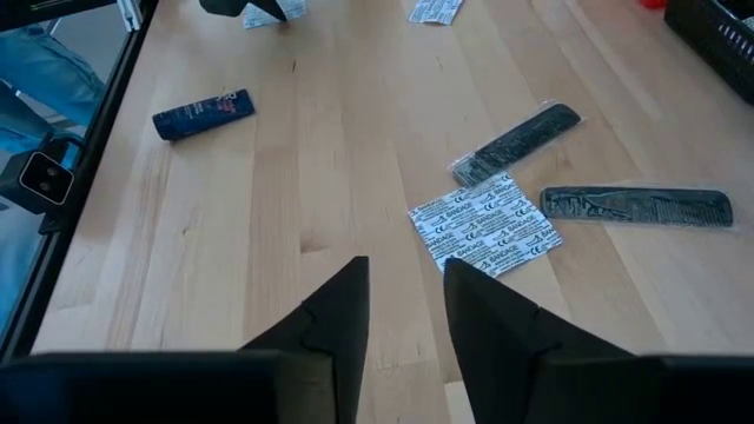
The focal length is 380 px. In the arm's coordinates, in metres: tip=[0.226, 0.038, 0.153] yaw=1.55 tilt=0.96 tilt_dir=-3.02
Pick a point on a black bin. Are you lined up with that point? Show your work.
Black bin: at (705, 19)
Spot straight below the gripper: (441, 379)
Gap right in the image ~ 0.255 m
Gap up in the image ~ 0.277 m
Image right, in the arm's axes = (cos(yaw), sin(yaw)) = (cos(1.55), sin(1.55)) = (0.021, 1.000)
Image up, in the arm's axes = (-sin(yaw), cos(yaw)) = (-1.000, 0.021)
Move = gap right * image right + gap up * image up = 0.255 * (0.021, 1.000) + 0.277 * (-1.000, 0.021) = (-0.272, 0.261) m
Goal = tip + move = (0.226, 0.038) + (-0.272, 0.261) = (-0.046, 0.299) m
Distance to move = sqrt((-0.272)**2 + 0.261**2) = 0.377 m
Lined up (within 0.02 m)? 0.377 >= 0.02, so no
